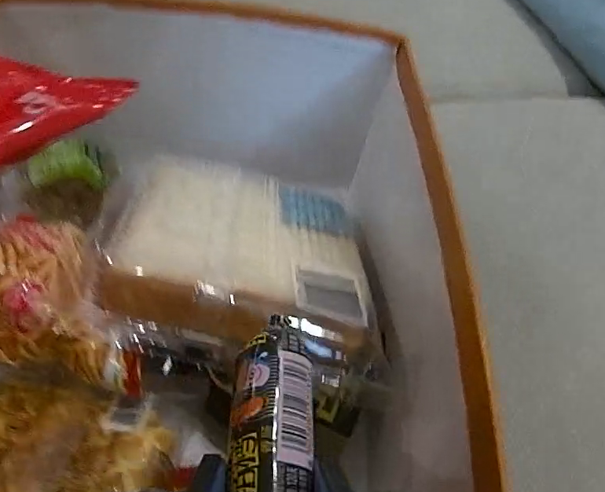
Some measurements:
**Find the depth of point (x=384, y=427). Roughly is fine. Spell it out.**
Nine inches.

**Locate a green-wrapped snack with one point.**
(x=64, y=163)

